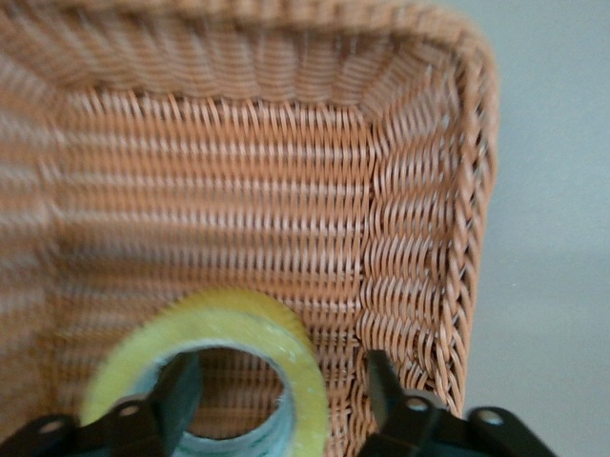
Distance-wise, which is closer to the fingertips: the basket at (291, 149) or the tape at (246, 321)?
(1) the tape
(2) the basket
1
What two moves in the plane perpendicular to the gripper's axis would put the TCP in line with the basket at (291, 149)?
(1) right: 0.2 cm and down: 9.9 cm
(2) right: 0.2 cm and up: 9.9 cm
2
